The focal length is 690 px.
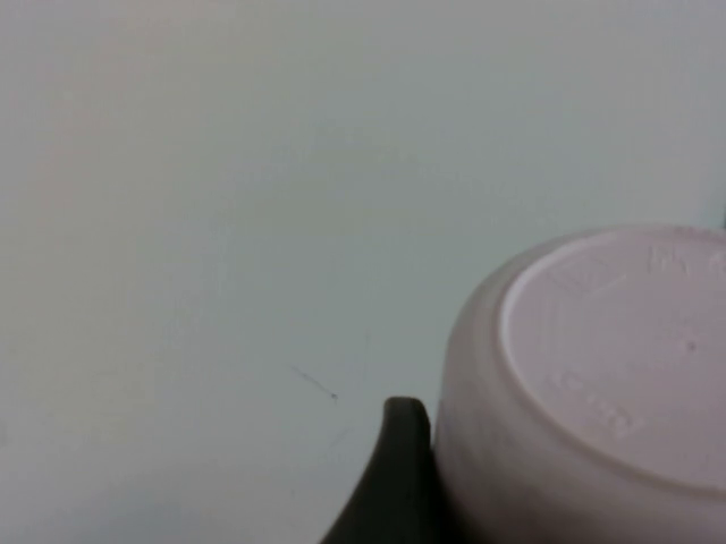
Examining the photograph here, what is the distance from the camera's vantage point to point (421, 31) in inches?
18.83

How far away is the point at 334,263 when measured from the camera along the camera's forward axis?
0.504m

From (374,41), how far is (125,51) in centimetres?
16.1

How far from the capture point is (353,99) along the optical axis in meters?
0.474

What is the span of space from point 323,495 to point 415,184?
256mm

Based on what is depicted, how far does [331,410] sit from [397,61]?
26.3 centimetres

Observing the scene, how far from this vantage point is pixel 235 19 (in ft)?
1.440

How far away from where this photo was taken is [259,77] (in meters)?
0.450

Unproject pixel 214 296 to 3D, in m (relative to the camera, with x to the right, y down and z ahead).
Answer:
(-0.104, 0.012, 0.475)

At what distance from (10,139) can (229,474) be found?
0.276 metres

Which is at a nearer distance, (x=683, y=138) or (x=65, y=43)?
(x=65, y=43)

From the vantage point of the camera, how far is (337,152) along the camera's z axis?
1.575 ft

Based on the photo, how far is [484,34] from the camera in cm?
49.2

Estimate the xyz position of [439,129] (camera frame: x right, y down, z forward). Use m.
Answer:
(0.053, -0.108, 0.499)

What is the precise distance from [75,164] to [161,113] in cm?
6.1

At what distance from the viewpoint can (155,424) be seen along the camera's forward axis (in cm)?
47.7

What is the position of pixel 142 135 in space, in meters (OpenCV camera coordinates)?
(-0.139, -0.090, 0.433)

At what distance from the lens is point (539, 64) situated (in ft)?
1.671

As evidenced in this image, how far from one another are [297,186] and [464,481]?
1.331 ft
